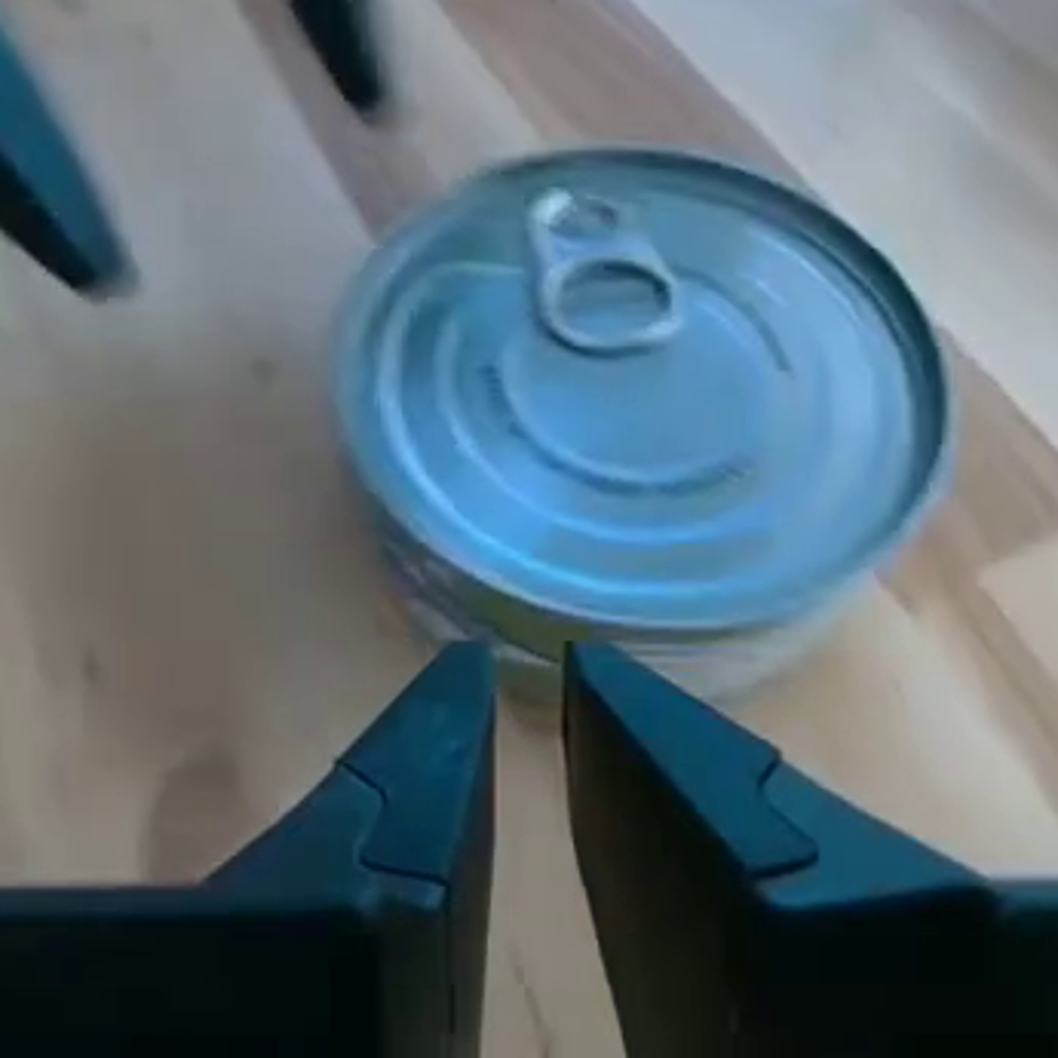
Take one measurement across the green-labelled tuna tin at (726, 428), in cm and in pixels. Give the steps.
Real size: about 8.1 cm
Endpoints: (338, 372), (945, 460)
Size in pixels = sqrt((945 - 338)^2 + (460 - 372)^2) = 613 px
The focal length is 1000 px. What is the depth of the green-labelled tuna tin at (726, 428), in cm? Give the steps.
Distance from the camera = focal length * real size / size in pixels = 1000 * 8.1 / 613 = 13.2 cm
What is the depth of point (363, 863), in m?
0.061
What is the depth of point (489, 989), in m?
0.126
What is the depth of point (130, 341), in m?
0.183
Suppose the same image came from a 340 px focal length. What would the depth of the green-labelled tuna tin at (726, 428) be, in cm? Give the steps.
Distance from the camera = focal length * real size / size in pixels = 340 * 8.1 / 613 = 4.5 cm
